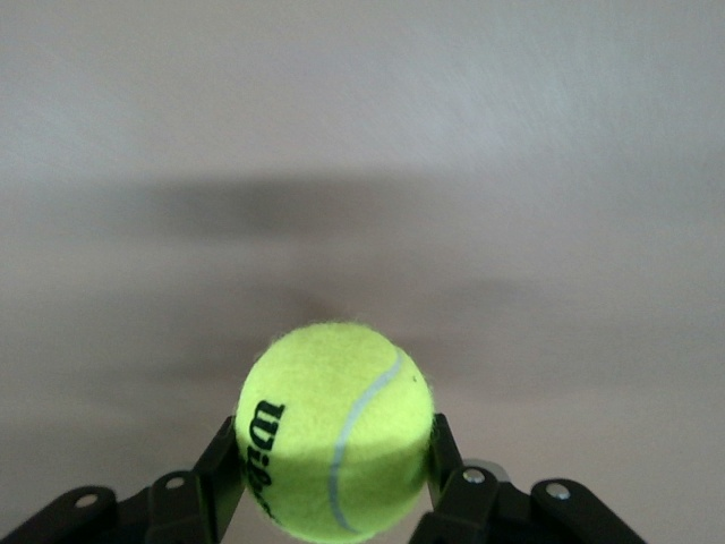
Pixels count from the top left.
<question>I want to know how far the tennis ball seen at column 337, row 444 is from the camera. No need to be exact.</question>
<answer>5 in</answer>
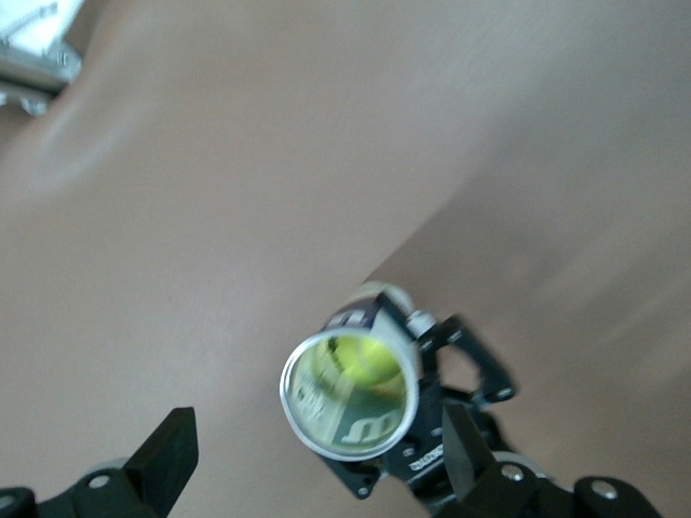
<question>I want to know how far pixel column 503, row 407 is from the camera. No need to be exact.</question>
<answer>17 in</answer>
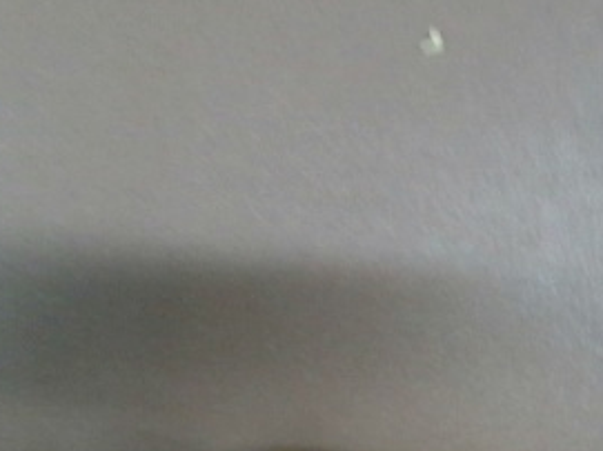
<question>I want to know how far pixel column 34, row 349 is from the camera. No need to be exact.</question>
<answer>8 in</answer>
